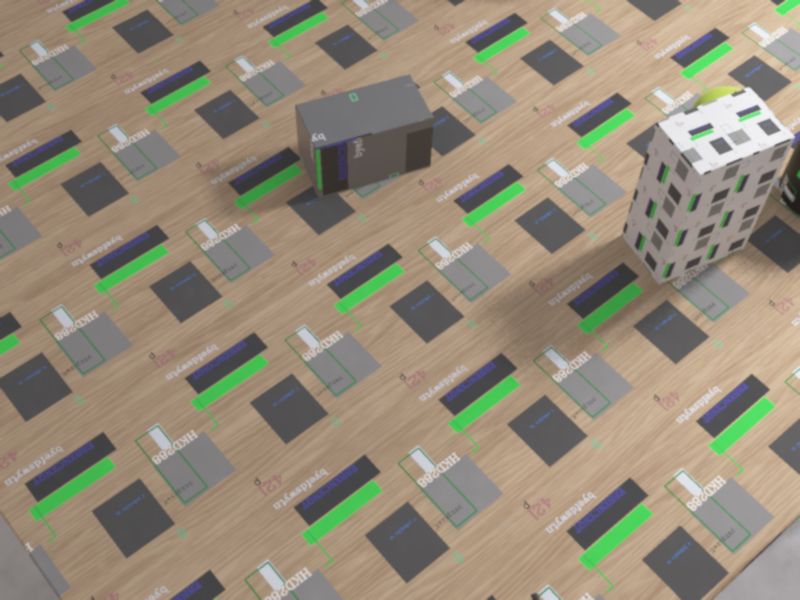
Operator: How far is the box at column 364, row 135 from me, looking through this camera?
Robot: 106.6 cm
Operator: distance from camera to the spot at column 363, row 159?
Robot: 109.3 cm
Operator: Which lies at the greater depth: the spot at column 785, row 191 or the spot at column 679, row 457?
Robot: the spot at column 785, row 191
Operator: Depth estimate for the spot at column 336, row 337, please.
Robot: 102.6 cm
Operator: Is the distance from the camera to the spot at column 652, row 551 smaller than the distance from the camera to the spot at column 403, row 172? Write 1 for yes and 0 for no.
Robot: 1
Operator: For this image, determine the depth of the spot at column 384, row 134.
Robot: 107.5 cm
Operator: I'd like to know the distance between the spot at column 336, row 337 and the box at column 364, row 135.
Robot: 19.6 cm
